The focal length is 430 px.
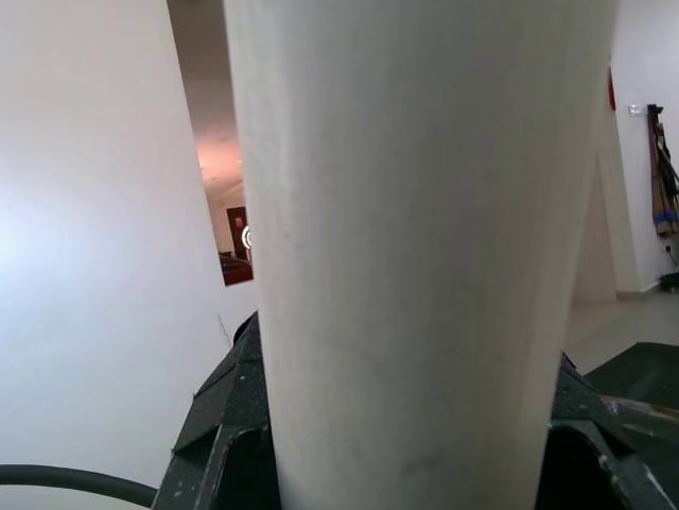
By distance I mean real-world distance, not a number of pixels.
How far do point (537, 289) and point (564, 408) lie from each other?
0.094 ft

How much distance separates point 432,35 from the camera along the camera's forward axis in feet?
0.134

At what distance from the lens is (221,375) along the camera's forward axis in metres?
0.071

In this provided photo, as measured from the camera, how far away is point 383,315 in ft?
0.163

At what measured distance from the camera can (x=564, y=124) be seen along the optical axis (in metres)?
0.045

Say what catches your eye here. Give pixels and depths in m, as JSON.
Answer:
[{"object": "white tube", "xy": [424, 255], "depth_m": 0.047}]

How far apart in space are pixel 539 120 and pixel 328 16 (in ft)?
0.078

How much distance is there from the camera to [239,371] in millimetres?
70

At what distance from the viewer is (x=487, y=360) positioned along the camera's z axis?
52 mm

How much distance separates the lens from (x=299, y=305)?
54 millimetres

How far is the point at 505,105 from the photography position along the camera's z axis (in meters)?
0.043

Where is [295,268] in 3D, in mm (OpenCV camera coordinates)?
(-5, 2, 52)

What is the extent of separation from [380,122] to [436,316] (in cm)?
2.2

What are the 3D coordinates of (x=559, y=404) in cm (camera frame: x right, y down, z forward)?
(3.5, 2.5, 6.8)

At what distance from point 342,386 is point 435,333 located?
14 millimetres
